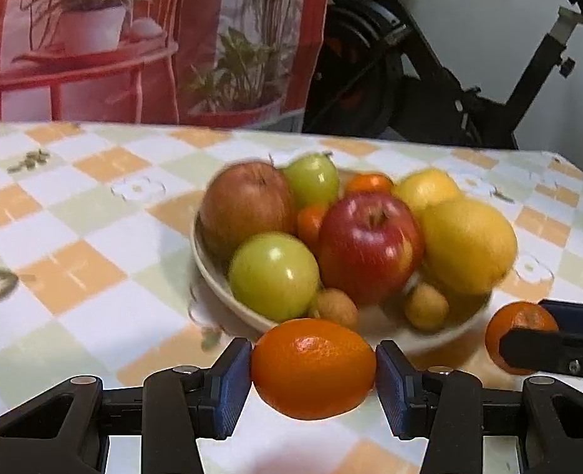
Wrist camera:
Please tell me the depth of the spot at pixel column 316, row 215 as seen from the camera. Measure in cm. Estimated at 28.7 cm.
From the camera's viewpoint, is the heaped cream ceramic bowl seen at column 221, row 283 closer in than the spot at pixel column 128, row 90? Write 1 for yes and 0 for no. 1
How far does the spot at pixel column 532, row 193 lie from the point of view of this shot? Measure in cm. Estimated at 47.1 cm.
Now find how far the spot at pixel column 320, row 222 is from the spot at pixel column 316, row 215. Measure in cm. Close to 0.9 cm.
hey which is further back, the spot at pixel column 320, row 222 or the spot at pixel column 98, row 219 the spot at pixel column 98, row 219
how far away is the heaped cream ceramic bowl seen at column 221, row 283 from the spot at pixel column 488, row 221
Measure in cm. About 15.7 cm.
What is the distance between the camera and the spot at pixel column 115, row 330? Measure in cm. The depth is 24.2 cm.
At what distance from the camera does the spot at pixel column 488, row 221 appear? Measure in cm. Close to 25.3 cm.
